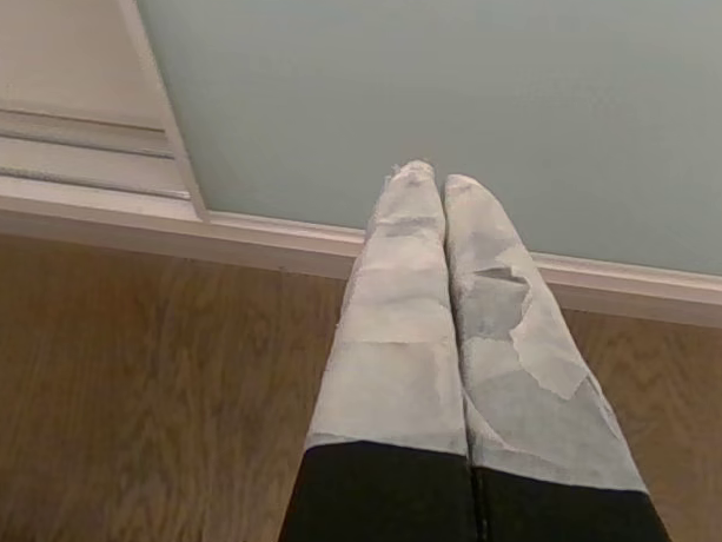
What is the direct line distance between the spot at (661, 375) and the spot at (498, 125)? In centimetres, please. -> Just about 34.0 centimetres.
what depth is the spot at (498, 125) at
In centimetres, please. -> Depth: 54.8 centimetres.
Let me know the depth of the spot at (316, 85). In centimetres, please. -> It's 53.3 centimetres away.
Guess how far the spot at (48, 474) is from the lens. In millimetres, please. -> 680 millimetres or so.
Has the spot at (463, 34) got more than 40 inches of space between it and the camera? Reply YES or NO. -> NO
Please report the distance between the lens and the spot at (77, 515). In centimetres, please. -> It's roughly 66.8 centimetres from the lens.
